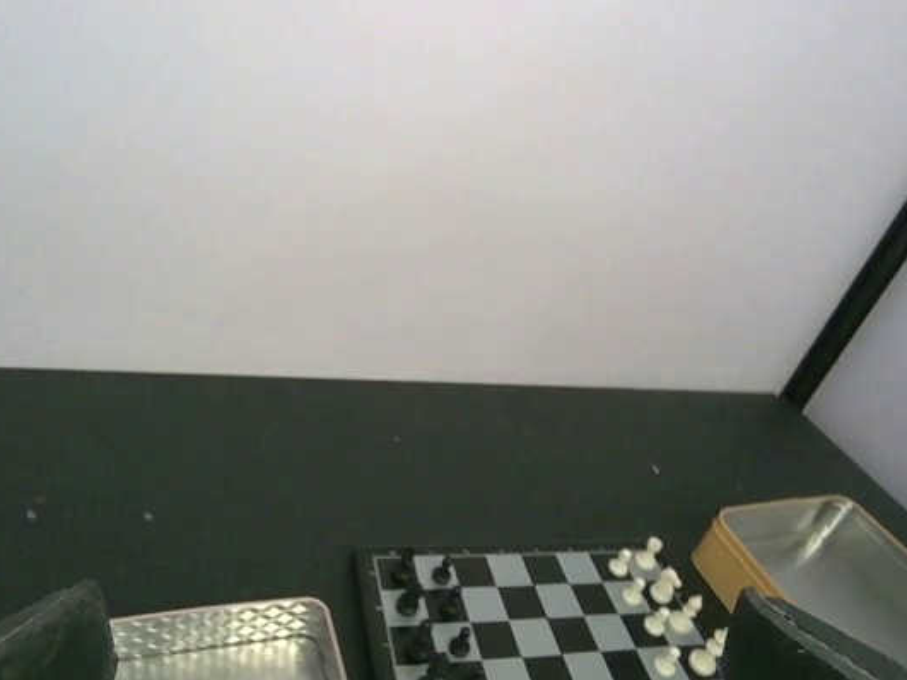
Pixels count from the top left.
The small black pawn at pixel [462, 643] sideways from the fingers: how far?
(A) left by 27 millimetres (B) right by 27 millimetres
(B) right by 27 millimetres
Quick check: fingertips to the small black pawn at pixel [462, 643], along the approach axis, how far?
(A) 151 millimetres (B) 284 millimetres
(B) 284 millimetres
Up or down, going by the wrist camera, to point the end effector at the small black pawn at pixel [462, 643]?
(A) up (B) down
(B) down
